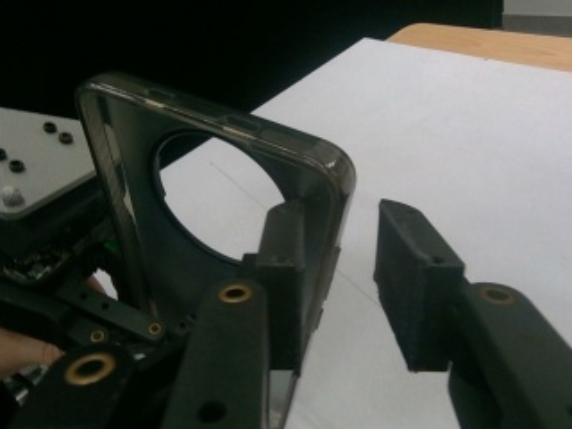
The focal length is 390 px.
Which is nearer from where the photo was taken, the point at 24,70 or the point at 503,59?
the point at 503,59

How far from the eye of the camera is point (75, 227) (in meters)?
0.176

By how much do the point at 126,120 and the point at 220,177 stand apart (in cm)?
31.8

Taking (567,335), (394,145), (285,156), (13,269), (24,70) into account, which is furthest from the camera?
(24,70)

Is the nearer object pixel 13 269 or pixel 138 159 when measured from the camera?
pixel 138 159

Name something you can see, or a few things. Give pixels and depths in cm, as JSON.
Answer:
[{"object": "case", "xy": [222, 204], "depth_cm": 40.4}]

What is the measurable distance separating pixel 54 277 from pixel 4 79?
700 mm

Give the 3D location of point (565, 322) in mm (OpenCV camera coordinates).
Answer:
(156, 60, 208)

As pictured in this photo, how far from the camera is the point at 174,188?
45.7 centimetres

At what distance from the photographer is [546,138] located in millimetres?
308

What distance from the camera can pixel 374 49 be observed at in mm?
521

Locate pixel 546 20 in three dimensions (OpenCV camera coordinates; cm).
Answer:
(110.8, -82.7, 159.0)

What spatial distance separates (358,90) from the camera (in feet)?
1.506

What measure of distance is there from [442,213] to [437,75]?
209 millimetres

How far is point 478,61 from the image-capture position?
0.420 metres

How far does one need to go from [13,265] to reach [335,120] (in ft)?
1.119

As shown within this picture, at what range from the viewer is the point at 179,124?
11.6cm

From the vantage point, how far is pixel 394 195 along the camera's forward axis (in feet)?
1.065
